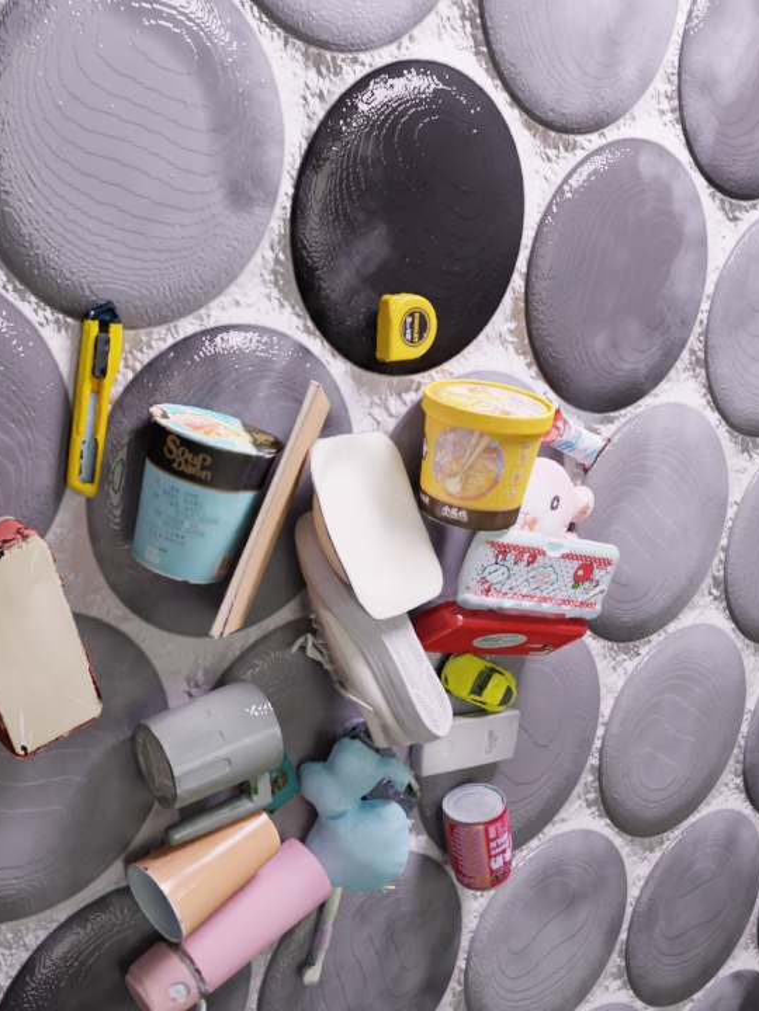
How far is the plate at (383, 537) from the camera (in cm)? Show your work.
Edge pixels: (338, 435), (402, 614)
Actual size ≈ 16.6 cm
Size in the image = √((402 - 338)² + (614 - 435)²) = 190 px
Focal length ≈ 1290 px
Distance from the camera = focal length × actual size / size in the image = 1290 × 16.6 / 190 = 112.7 cm
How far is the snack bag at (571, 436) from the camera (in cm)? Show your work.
Edge pixels: (550, 427), (597, 458)
Actual size ≈ 5.8 cm
Size in the image = √((597 - 550)² + (458 - 427)²) = 56 px
Distance from the camera = focal length × actual size / size in the image = 1290 × 5.8 / 56 = 133.6 cm
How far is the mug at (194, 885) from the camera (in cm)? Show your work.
Edge pixels: (141, 911), (279, 835)
Actual size ≈ 13.9 cm
Size in the image = √((279 - 141)² + (911 - 835)²) = 158 px
Distance from the camera = focal length × actual size / size in the image = 1290 × 13.9 / 158 = 113.5 cm
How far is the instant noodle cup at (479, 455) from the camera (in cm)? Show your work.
Edge pixels: (487, 380), (487, 531)
Actual size ≈ 13.8 cm
Size in the image = 531 - 380 = 151 px
Distance from the camera = focal length × actual size / size in the image = 1290 × 13.8 / 151 = 117.9 cm
